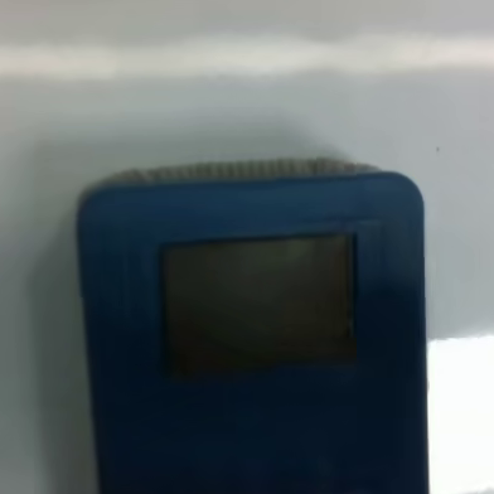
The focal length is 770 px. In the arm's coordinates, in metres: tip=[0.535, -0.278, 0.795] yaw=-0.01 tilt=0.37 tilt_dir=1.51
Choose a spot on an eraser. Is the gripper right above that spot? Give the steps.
Eraser: at (252, 378)
Where the gripper would land: (212, 465)
Gap right in the picture: about 0.006 m
Gap up in the picture: about 0.014 m
Picture right, in the arm's axes = (cos(yaw), sin(yaw)) = (cos(-0.01), sin(-0.01)) = (1.000, -0.010)
Picture up, in the arm's axes = (-sin(yaw), cos(yaw)) = (0.010, 1.000)
Move = gap right * picture right + gap up * picture up = 0.006 * (1.000, -0.010) + 0.014 * (0.010, 1.000) = (0.006, 0.014) m
Goal = tip + move = (0.535, -0.278) + (0.006, 0.014) = (0.541, -0.264) m
Distance to move = sqrt(0.006^2 + 0.014^2) = 0.015 m
Lined up (within 0.02 m)? 0.015 < 0.02, so yes
